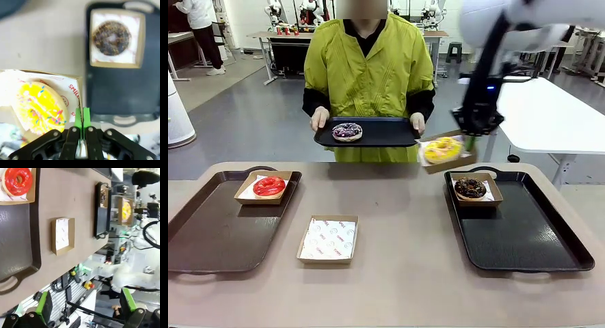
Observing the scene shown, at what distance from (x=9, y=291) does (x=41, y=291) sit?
39.6cm

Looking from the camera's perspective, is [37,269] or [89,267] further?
[89,267]

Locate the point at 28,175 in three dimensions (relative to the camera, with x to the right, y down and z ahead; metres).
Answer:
(-0.140, -0.197, 0.290)

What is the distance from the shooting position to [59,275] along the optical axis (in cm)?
58.1

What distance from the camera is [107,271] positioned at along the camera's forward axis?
1.04m

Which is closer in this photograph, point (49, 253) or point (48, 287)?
point (49, 253)

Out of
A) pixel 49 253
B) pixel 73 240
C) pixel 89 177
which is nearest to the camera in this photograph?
pixel 49 253

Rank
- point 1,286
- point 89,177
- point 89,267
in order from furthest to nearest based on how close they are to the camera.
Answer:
point 89,267, point 89,177, point 1,286

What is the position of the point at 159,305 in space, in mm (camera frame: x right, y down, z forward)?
(2726, 1977, 3473)

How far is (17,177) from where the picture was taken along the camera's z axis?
0.27 m

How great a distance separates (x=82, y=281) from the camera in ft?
3.73

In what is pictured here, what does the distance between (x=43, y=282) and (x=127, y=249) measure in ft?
9.12

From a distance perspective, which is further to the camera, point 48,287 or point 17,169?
point 48,287

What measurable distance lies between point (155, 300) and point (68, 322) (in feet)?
13.66

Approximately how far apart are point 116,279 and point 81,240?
469mm

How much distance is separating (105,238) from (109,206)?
0.28 m

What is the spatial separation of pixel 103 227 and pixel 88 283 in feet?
1.84

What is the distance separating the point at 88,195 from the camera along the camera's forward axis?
689mm

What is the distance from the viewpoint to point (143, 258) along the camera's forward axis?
8.334 ft

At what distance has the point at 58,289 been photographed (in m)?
0.84

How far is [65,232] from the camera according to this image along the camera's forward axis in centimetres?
57.2

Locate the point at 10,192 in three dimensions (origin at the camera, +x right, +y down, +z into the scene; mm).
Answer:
(-175, -138, 266)

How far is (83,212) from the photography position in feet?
2.24
